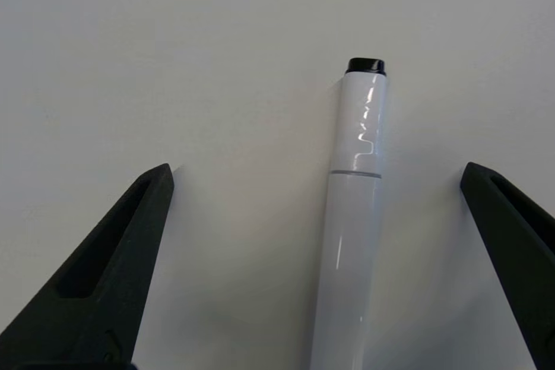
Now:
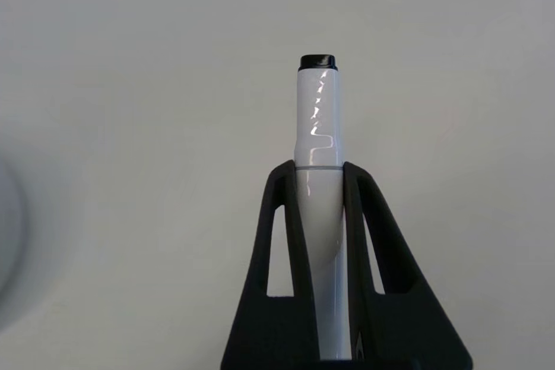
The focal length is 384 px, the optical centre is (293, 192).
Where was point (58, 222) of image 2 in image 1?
out of view
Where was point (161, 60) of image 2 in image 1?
out of view
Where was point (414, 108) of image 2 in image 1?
[391, 48]
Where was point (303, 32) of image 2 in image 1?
out of view
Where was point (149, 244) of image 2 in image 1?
[10, 270]
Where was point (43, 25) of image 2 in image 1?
out of view
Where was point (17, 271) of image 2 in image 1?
out of view
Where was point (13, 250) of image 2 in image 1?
out of view
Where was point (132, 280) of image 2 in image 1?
out of view
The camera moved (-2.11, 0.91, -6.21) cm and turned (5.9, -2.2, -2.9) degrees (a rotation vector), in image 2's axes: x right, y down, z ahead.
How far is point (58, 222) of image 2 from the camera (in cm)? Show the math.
In image 1: out of view, so can't triangulate
Depth ≈ 19.7 cm
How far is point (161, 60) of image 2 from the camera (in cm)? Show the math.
In image 1: out of view, so can't triangulate
Depth ≈ 21.0 cm
